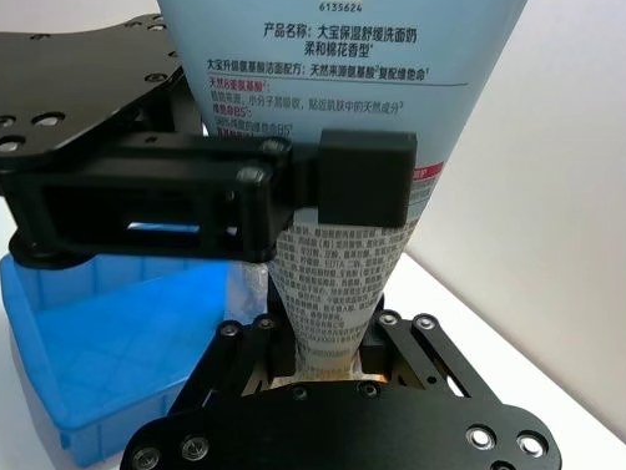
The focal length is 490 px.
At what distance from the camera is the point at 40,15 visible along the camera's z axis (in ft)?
2.254

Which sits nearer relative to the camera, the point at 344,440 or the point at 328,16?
the point at 328,16

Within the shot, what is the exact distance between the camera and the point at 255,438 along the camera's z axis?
0.109 metres

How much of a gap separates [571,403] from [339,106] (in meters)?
0.525

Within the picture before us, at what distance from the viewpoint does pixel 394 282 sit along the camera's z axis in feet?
1.968

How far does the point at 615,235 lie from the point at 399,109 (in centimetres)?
43.8

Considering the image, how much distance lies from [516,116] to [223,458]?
47.7 centimetres

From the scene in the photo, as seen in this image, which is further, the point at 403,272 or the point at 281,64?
the point at 403,272

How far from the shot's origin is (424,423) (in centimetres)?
11.3

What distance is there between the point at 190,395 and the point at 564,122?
0.446 meters

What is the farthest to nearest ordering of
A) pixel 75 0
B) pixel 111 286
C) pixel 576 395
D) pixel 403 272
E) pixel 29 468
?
pixel 75 0, pixel 403 272, pixel 576 395, pixel 111 286, pixel 29 468

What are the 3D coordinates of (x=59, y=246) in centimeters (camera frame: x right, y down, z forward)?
(-4.8, 0.2, 9.1)

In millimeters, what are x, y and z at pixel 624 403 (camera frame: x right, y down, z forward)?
(302, 164, 479)

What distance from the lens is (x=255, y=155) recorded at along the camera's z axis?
0.311 ft

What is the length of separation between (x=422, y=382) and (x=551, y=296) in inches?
17.05

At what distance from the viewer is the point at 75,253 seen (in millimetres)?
95

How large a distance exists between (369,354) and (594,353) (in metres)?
0.435

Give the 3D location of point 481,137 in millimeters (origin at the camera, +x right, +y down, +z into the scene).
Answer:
(181, -104, 527)

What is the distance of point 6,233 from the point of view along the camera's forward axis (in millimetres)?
523

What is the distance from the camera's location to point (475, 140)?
53.5 centimetres

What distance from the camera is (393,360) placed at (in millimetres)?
148

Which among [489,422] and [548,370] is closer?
[489,422]

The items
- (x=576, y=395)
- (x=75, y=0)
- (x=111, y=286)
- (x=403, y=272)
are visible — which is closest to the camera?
(x=111, y=286)
